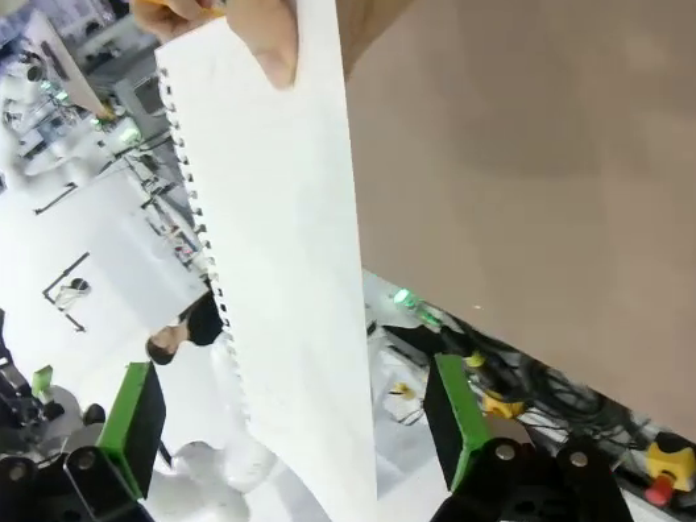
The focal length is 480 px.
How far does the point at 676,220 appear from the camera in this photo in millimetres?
231

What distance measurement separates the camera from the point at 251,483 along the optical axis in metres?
0.847

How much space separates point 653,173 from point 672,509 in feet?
2.361

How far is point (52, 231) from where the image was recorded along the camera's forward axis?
256.9 centimetres

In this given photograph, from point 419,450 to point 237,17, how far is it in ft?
3.176

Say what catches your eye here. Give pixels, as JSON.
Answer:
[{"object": "paper", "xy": [284, 232]}]

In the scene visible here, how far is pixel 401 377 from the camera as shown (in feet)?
3.991

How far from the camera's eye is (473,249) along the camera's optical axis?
16.76 inches

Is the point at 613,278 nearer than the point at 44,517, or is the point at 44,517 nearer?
the point at 44,517

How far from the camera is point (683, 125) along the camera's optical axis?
19.1 centimetres

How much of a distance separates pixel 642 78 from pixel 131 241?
287.4cm

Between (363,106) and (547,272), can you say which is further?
(363,106)

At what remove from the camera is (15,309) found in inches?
96.46

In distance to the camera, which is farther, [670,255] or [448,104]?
[448,104]

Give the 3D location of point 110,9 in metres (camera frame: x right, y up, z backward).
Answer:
(-1.352, 1.436, -2.239)

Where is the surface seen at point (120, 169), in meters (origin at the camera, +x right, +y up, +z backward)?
(-1.392, 0.561, -2.681)

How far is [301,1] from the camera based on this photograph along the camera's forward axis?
0.441 ft

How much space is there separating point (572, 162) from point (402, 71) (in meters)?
0.139
